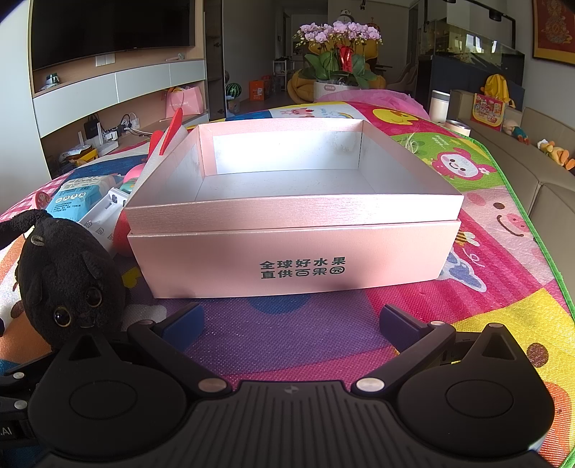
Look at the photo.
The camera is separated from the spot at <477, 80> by 1.5 m.
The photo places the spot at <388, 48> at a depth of 3.8 m.
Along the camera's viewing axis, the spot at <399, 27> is 3.6 m out.
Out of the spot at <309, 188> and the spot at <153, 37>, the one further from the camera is the spot at <153, 37>.
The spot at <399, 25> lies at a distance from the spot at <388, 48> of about 0.6 m.
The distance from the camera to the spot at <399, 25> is 3.5 m.
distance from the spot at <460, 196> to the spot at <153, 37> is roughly 2.1 m
